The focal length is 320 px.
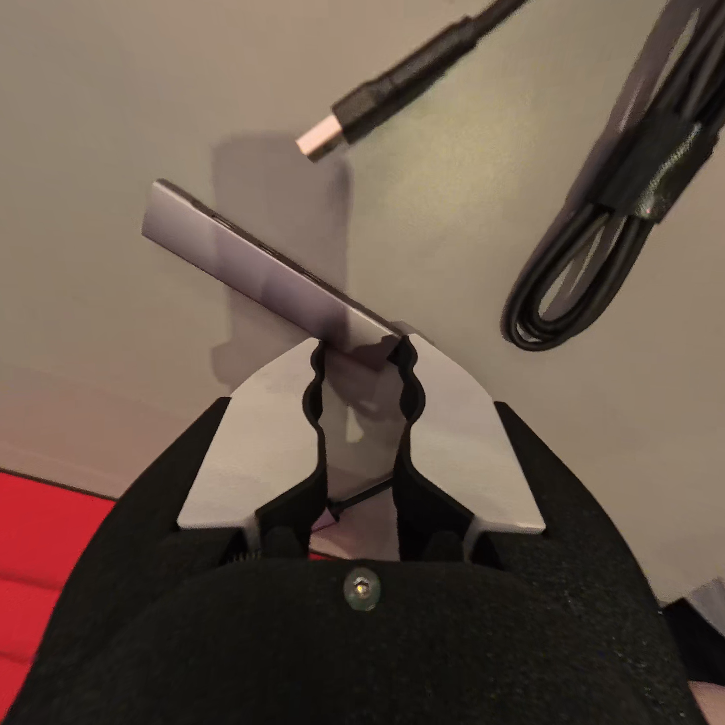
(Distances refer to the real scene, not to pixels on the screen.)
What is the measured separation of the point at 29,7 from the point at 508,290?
7.05 inches

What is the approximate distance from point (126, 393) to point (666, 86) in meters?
0.234

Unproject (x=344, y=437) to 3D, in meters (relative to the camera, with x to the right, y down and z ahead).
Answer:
(-0.010, 0.041, 0.173)

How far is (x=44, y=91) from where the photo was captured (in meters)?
0.106

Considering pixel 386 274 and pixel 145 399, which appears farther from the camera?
pixel 145 399

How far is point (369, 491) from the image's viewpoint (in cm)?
18.9

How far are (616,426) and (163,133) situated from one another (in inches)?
9.14

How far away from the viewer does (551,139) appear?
10.8cm

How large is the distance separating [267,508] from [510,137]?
132mm

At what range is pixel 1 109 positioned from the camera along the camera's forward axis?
0.109m

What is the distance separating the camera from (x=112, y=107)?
10.8 cm

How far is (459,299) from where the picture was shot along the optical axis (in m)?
0.135

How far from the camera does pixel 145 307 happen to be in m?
0.141

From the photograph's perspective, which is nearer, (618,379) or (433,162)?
(433,162)

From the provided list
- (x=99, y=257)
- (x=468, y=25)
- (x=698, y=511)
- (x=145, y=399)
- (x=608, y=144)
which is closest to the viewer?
(x=468, y=25)

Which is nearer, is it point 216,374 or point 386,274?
point 386,274

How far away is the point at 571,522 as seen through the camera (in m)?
0.062

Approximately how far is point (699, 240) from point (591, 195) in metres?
0.054

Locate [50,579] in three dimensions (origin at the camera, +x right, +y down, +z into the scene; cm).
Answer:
(-14.7, 10.3, 15.4)

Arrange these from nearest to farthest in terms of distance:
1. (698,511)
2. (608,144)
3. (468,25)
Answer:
1. (468,25)
2. (608,144)
3. (698,511)

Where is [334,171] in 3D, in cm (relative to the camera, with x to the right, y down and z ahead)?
(-1.0, -6.8, 11.5)

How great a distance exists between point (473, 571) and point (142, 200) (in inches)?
6.01

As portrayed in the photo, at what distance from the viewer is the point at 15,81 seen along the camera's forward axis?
10.5 centimetres
